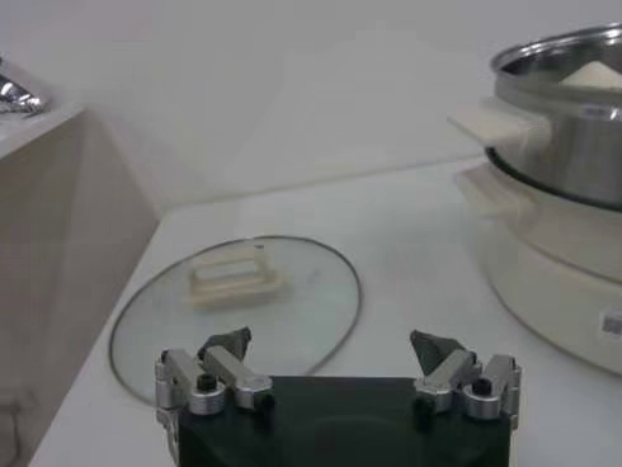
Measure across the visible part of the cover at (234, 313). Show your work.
True span ≈ 28.0 cm
Endpoints: (111, 338), (360, 288)
Span in pixels = sqrt((360 - 111)^2 + (338 - 288)^2) = 254 px
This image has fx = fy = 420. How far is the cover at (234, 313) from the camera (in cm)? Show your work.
Depth = focal length * true span / span in pixels = 420 * 28.0 / 254 = 46.3 cm
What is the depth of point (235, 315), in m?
0.460
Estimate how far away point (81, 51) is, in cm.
60.0
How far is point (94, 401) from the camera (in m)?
0.386
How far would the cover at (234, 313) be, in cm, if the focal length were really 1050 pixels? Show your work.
Depth = focal length * true span / span in pixels = 1050 * 28.0 / 254 = 115.7 cm
